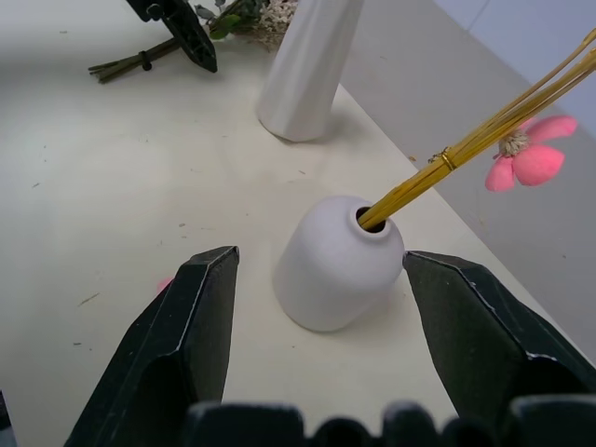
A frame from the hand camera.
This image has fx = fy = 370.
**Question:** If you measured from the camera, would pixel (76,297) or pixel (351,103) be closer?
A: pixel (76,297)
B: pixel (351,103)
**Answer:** A

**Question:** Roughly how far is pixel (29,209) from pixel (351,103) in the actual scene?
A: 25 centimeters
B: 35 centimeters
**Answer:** B

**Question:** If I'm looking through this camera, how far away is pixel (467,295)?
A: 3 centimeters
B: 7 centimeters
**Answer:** B

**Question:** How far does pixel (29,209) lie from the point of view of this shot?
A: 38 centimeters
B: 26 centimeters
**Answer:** B

